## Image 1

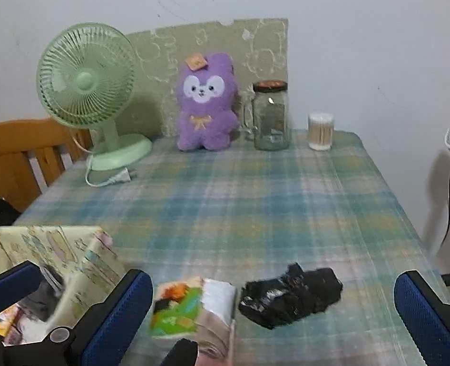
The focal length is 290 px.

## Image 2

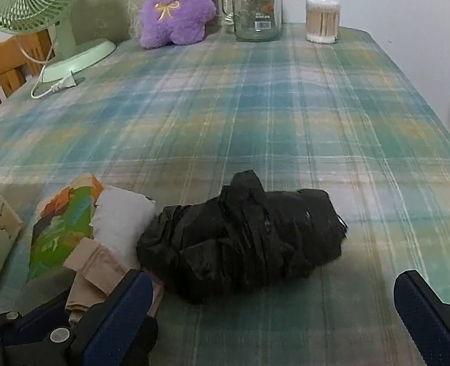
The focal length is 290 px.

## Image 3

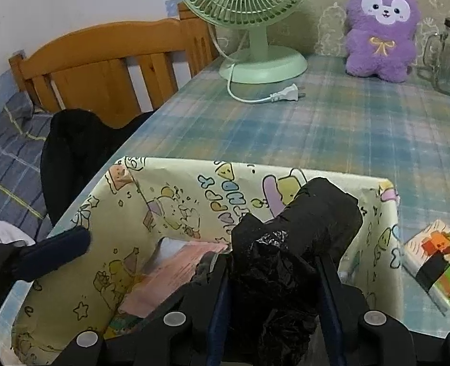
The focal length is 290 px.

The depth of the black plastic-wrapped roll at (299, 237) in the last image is 10.7 centimeters.
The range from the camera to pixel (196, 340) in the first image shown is 21.9 centimeters.
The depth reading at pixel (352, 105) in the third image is 40.0 centimeters.
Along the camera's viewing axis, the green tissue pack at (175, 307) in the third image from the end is 26.2 centimeters out.
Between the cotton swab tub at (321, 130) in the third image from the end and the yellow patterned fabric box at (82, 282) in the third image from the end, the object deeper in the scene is the cotton swab tub.
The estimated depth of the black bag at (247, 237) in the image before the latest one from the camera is 12.6 centimeters.
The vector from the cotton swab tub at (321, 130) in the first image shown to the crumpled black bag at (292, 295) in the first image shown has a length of 40.6 centimeters.
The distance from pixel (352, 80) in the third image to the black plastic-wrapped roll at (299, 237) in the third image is 45.8 centimeters.
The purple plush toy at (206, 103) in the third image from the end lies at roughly 60.5 centimeters from the camera.
